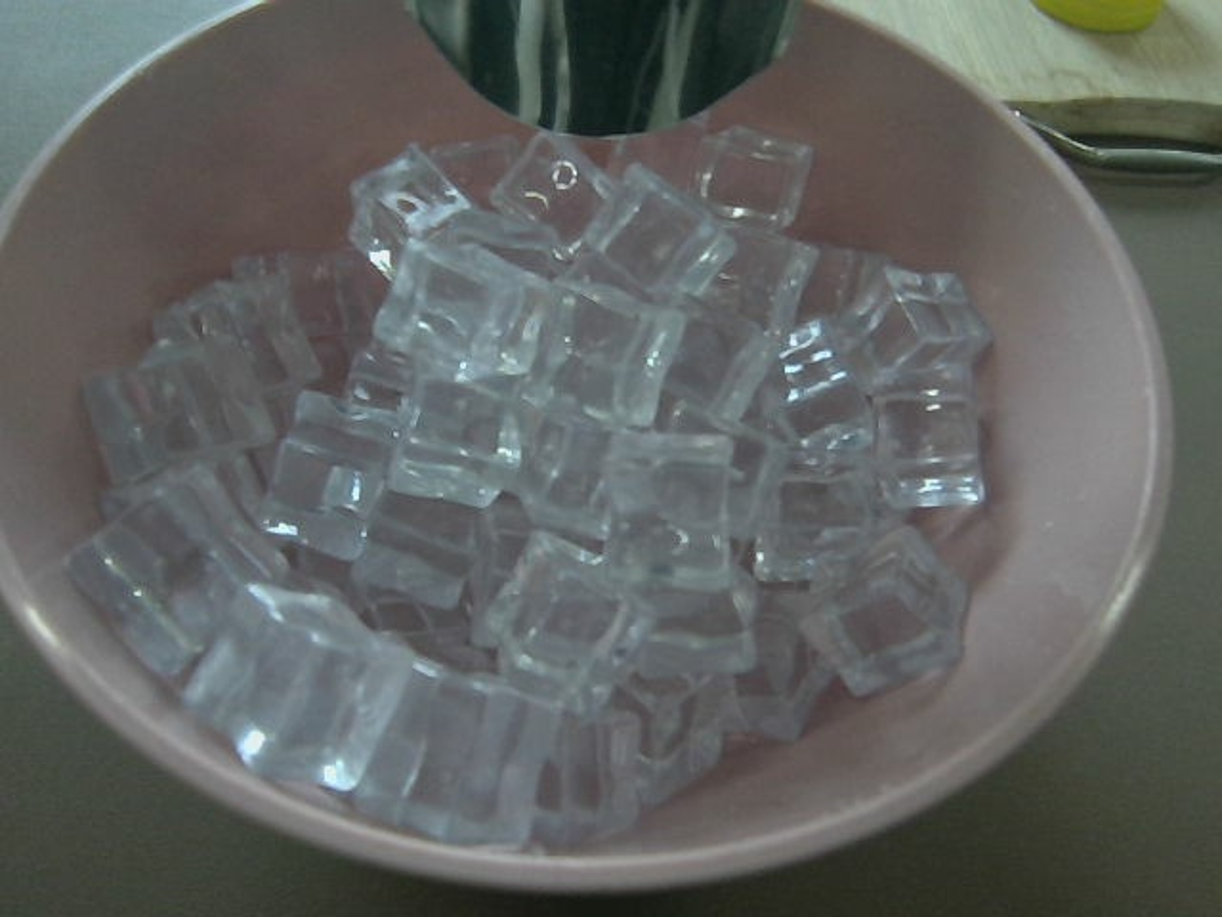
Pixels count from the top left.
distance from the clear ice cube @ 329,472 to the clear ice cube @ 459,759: 6.3 centimeters
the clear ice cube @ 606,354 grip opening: 2.5 centimeters
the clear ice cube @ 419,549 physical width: 2.1 centimeters
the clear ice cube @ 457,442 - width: 2.3 centimeters
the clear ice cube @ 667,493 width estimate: 2.0 centimeters
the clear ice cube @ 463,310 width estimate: 2.8 centimeters
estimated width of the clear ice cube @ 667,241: 2.8 centimeters
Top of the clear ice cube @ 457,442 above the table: 7.0 centimeters
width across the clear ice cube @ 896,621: 2.9 centimeters
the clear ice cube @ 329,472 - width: 2.0 centimeters
